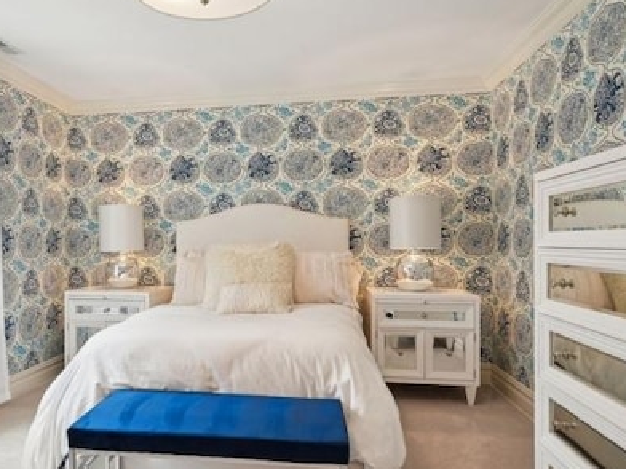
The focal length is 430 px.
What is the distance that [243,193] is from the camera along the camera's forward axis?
3885mm

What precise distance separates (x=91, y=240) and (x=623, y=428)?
392cm

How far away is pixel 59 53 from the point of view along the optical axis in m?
2.82

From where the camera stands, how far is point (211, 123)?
390 centimetres

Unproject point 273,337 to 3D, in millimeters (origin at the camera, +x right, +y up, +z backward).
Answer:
(-200, -493, -2052)

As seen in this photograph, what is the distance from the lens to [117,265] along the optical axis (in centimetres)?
375

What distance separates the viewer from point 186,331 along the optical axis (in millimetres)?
2097

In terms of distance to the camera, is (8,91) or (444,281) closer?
(8,91)

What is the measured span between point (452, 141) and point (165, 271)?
2727 millimetres

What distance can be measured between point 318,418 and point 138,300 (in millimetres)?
2183

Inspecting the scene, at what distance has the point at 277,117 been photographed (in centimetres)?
389

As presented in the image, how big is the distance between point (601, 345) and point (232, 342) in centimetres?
135

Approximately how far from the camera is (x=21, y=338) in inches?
120

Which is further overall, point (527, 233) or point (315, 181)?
point (315, 181)

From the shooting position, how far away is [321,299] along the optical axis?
3.33m

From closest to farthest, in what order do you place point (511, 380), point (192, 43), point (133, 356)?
point (133, 356) → point (192, 43) → point (511, 380)

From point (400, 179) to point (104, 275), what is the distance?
283cm

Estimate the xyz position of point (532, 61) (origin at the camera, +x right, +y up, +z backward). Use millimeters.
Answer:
(1383, 1124, -3208)

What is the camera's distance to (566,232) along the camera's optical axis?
155 centimetres

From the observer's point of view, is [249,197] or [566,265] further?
[249,197]

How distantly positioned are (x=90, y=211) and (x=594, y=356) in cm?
386

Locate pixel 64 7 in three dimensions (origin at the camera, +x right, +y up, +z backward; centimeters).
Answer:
(-140, 128, -228)

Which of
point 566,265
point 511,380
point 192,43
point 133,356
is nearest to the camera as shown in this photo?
point 566,265
